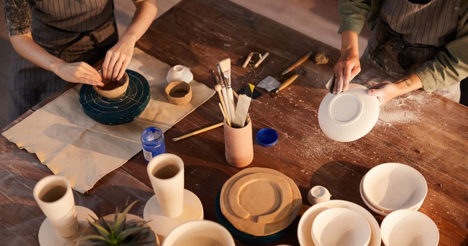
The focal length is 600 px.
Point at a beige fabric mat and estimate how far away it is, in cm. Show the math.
Location: (93, 138)
Edges: (20, 147), (206, 86)
Span in pixels = √((206 - 20)² + (147 - 86)²) = 196 px
Physical span ≈ 64.5 cm
Depth = focal length × physical span / span in pixels = 600 × 64.5 / 196 = 197.4 cm
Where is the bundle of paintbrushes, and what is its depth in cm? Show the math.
Location: (227, 97)
Edges: (220, 61), (241, 127)
Span in pixels = √((241 - 220)² + (127 - 61)²) = 69 px
Physical span ≈ 19.7 cm
Depth = focal length × physical span / span in pixels = 600 × 19.7 / 69 = 171.3 cm
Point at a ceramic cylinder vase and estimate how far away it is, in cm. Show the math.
Location: (167, 182)
Edges: (162, 154), (173, 217)
Span in pixels = √((173 - 162)² + (217 - 154)²) = 64 px
Physical span ≈ 16.7 cm
Depth = focal length × physical span / span in pixels = 600 × 16.7 / 64 = 156.6 cm
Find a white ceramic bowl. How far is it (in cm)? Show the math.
Location: (394, 187)
Edges: (362, 184), (426, 190)
Span in pixels = √((426 - 362)² + (190 - 184)²) = 64 px
Physical span ≈ 19.4 cm
Depth = focal length × physical span / span in pixels = 600 × 19.4 / 64 = 181.9 cm
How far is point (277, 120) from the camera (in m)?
2.021
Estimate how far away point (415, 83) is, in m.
2.011
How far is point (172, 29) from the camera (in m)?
2.392
